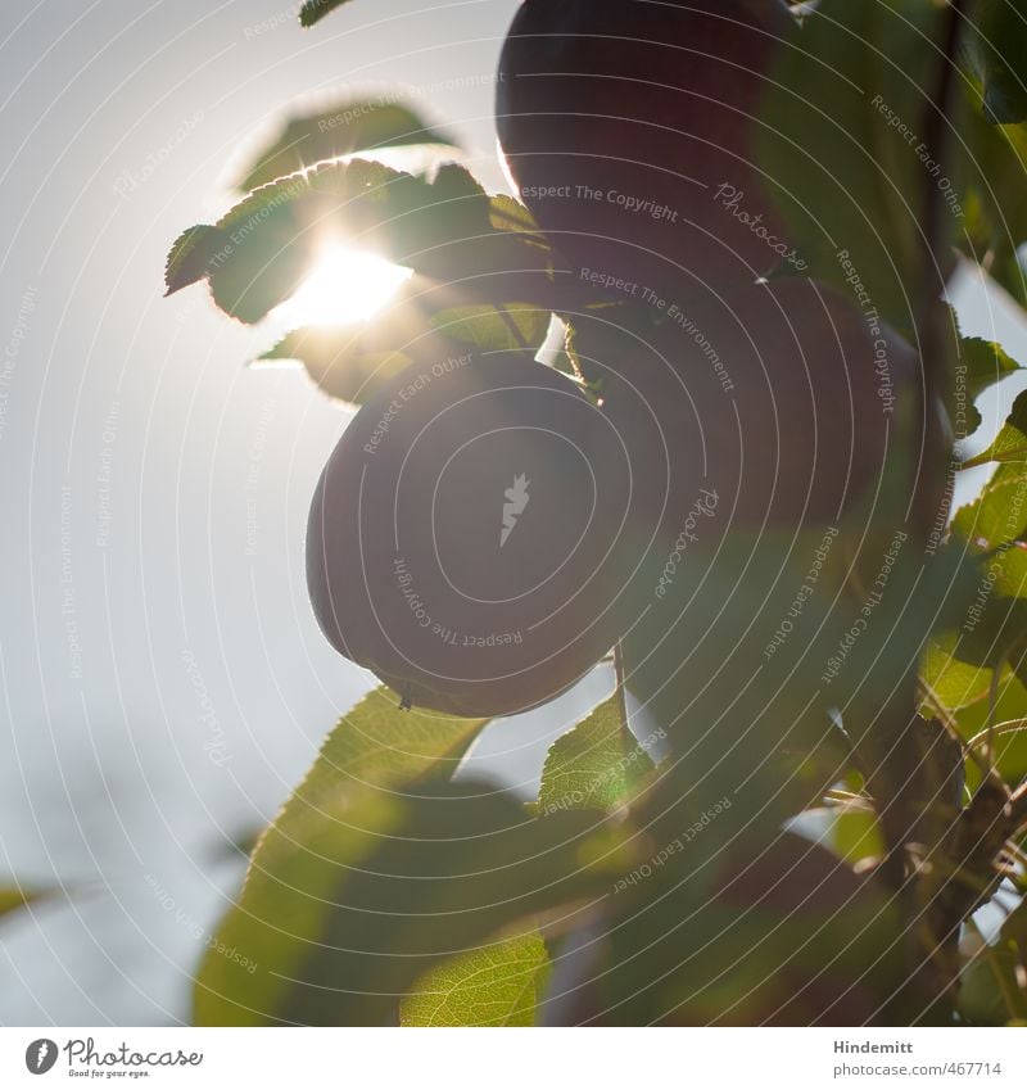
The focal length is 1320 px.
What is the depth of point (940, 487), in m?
0.264
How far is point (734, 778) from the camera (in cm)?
26.4
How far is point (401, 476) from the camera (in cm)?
23.8
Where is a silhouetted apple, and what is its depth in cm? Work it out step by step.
Position in the image: (471, 536)
Opposite edges: (446, 710), (500, 356)
Span in pixels = sqrt((500 - 446)**2 + (710 - 356)**2) = 358 px
True span ~ 6.5 cm
Depth = focal length * true span / span in pixels = 1320 * 6.5 / 358 = 24.0 cm
